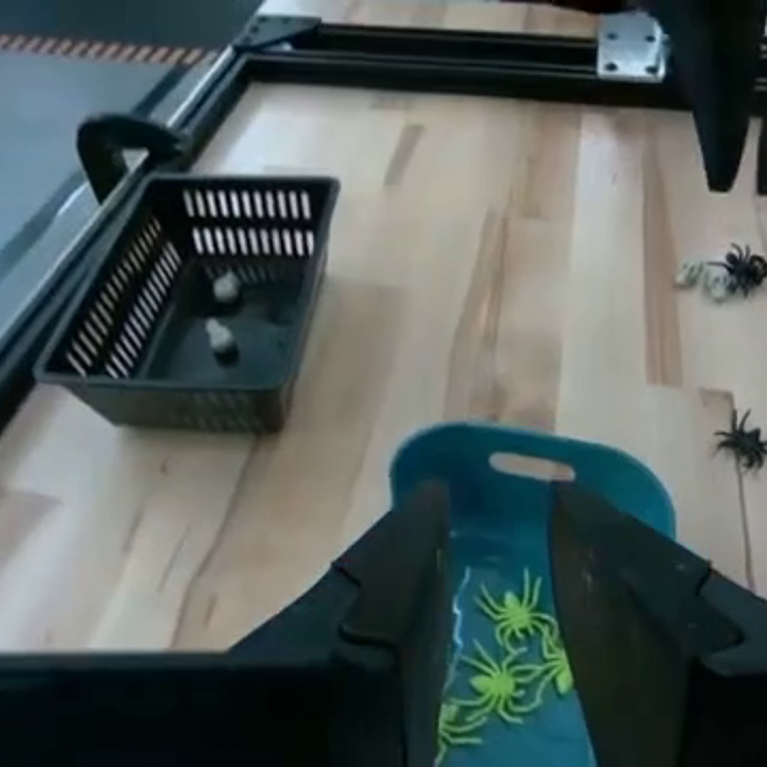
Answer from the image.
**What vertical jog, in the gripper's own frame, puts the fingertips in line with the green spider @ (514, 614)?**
The gripper's vertical error to the green spider @ (514, 614), expressed in its own frame, is 12.2 cm down.

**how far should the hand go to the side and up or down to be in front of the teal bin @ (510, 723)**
1.5 cm right and 14.3 cm down in the tool frame.

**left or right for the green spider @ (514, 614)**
Easy: right.

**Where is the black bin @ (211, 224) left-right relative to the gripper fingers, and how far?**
From here, 14.4 cm left.

